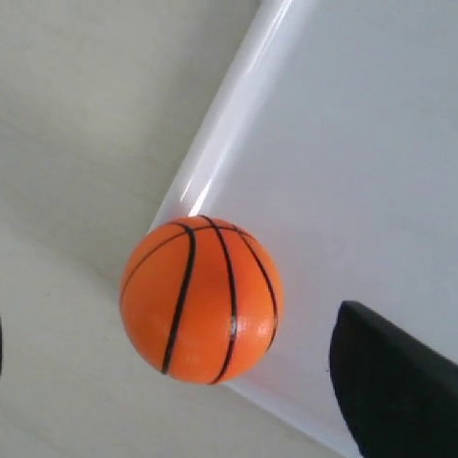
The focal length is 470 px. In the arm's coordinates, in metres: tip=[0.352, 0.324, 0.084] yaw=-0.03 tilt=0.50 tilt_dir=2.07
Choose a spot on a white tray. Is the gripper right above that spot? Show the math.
White tray: at (335, 147)
Going straight down, the gripper lands at: (190, 318)
Gap right in the picture ≈ 0.048 m
Gap up in the picture ≈ 0.065 m
Picture right, in the arm's axes = (cos(yaw), sin(yaw)) = (cos(-0.03), sin(-0.03)) = (1.000, -0.030)
Picture up, in the arm's axes = (-sin(yaw), cos(yaw)) = (0.030, 1.000)
Move = gap right * picture right + gap up * picture up = 0.048 * (1.000, -0.030) + 0.065 * (0.030, 1.000) = (0.050, 0.064) m
Goal = tip + move = (0.352, 0.324) + (0.050, 0.064) = (0.402, 0.388) m
Length of the move = sqrt(0.050^2 + 0.064^2) = 0.081 m
Lined up (within 0.02 m)? 0.081 >= 0.02, so no
